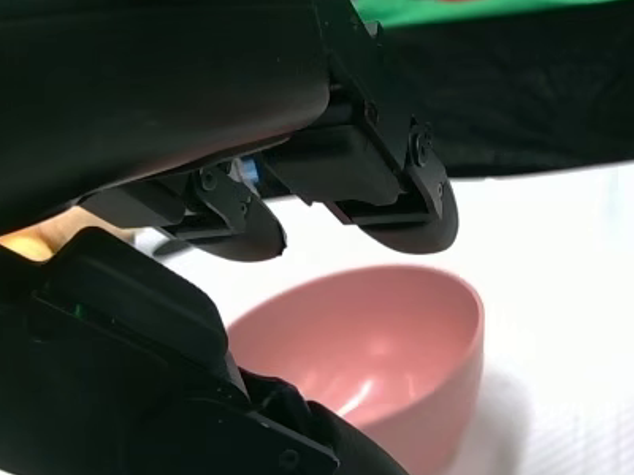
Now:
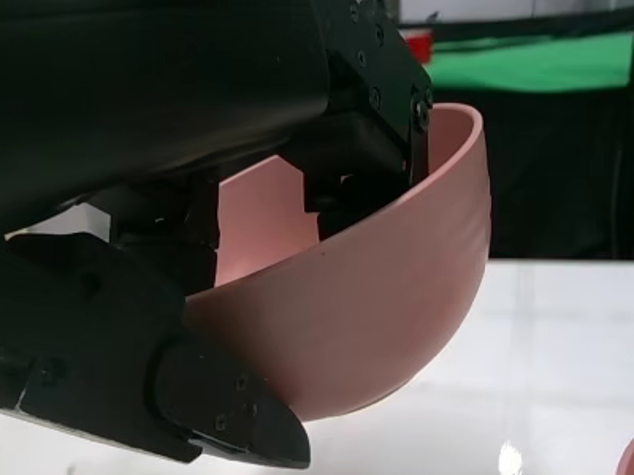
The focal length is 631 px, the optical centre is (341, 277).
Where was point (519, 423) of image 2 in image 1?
[607, 303]
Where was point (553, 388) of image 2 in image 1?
out of view
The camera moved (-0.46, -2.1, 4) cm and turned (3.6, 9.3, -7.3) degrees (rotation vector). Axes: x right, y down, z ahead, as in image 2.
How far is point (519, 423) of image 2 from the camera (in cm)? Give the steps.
Match in image 1: (607, 303)
Lens distortion: small
Without the rotation = (607, 303) rotated by (-3.6, -9.3, 7.3) degrees = (487, 366)
Parallax in y = 366 - 423 = -57 px
Pixels from centre = 366 - 277 = 89 px
Depth = (focal length * move down - pixels from centre * move ahead) / parallax = (631 * (-2.1) - 89 * 4) / (-57) = (-1325.1 - 356) / (-57) = -1681.1 / (-57) = 29.5 cm
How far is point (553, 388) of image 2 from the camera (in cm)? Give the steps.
Match in image 1: out of view, so can't triangulate
Depth ≈ 31.4 cm
